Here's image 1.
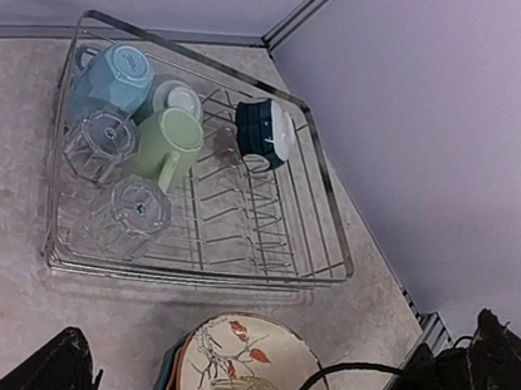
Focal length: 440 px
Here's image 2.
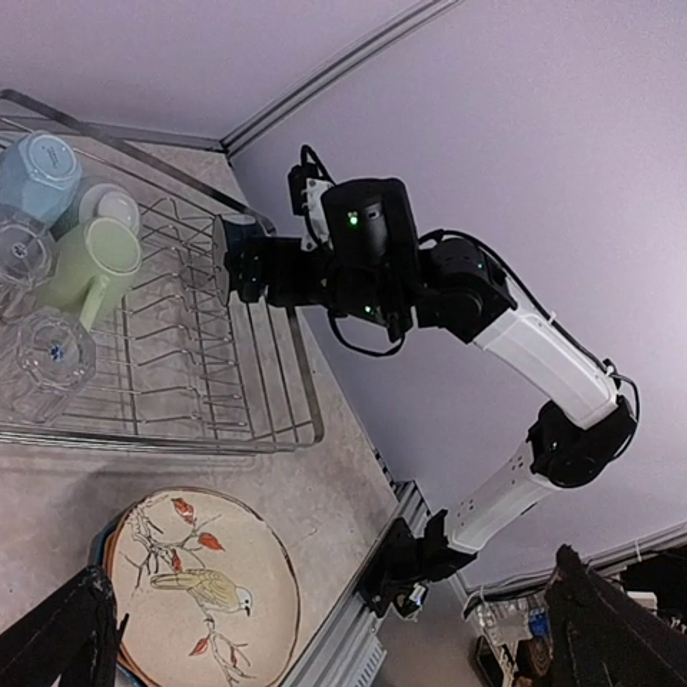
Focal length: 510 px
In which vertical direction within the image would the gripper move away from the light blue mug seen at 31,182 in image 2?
Down
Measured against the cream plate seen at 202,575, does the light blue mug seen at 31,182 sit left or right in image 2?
Left
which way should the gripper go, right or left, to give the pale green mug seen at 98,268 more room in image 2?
Right
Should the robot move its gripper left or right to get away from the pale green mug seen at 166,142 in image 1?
Right
